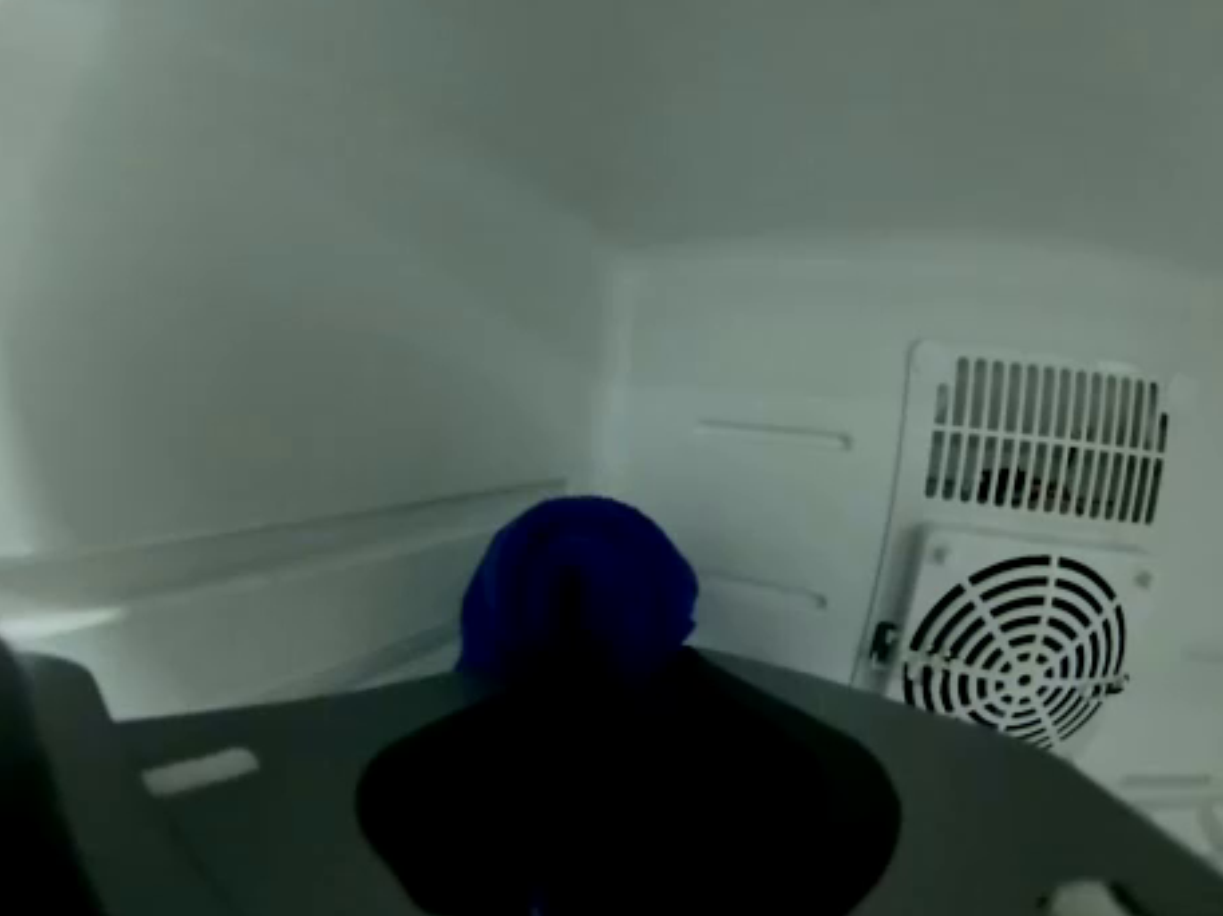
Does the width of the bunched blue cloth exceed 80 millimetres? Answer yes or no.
No.
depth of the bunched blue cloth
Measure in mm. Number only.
98
